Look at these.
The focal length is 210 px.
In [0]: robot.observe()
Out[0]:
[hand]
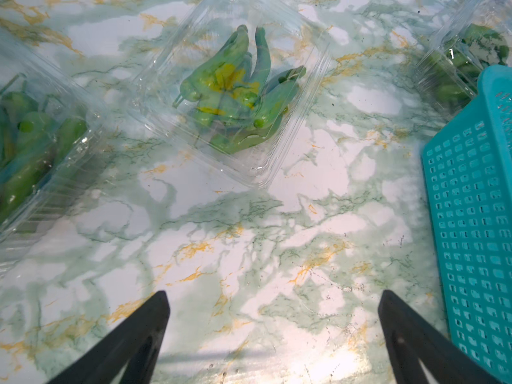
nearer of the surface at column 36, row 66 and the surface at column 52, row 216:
the surface at column 52, row 216
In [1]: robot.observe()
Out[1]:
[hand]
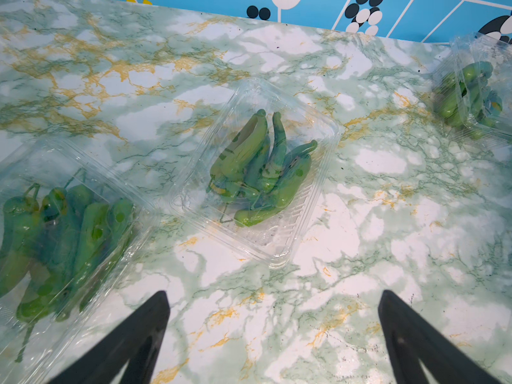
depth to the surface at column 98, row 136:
0.277 metres
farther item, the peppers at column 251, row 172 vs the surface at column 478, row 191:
the surface at column 478, row 191
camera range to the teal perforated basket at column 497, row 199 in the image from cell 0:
0.174 metres
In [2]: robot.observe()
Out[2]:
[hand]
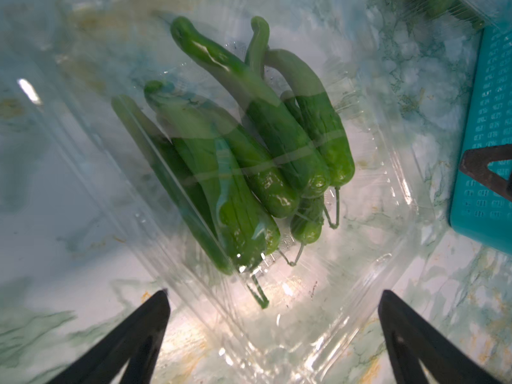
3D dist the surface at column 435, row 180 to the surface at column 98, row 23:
0.319 metres
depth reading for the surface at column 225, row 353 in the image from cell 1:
0.236 metres
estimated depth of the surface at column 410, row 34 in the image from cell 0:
0.322 metres
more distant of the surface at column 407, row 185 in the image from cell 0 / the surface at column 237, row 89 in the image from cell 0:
the surface at column 407, row 185 in the image from cell 0
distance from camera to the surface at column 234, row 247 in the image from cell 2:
0.111 metres
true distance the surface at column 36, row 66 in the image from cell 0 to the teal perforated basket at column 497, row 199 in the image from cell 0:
0.449 metres
